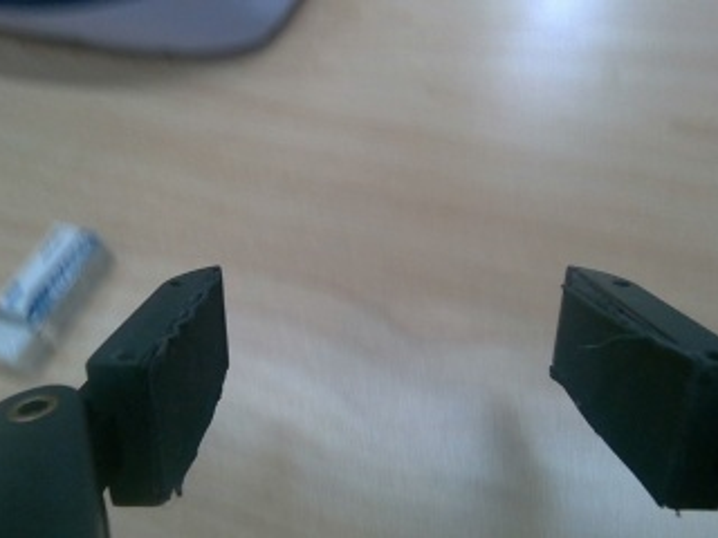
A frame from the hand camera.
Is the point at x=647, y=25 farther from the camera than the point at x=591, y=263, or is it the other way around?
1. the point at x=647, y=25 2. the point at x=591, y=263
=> 1
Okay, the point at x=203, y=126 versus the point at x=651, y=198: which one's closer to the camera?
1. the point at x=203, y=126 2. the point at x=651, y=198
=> 2
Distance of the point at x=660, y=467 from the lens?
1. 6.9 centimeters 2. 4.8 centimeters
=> 1
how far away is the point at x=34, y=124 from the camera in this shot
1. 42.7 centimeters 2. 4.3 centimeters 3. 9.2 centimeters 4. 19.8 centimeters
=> 4
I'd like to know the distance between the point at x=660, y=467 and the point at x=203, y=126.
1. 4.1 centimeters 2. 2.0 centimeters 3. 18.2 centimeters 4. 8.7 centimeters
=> 3
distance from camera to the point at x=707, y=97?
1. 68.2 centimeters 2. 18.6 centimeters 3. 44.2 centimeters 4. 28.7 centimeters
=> 2
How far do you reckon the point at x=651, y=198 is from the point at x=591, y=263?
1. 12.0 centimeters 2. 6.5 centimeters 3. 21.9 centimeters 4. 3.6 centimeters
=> 4
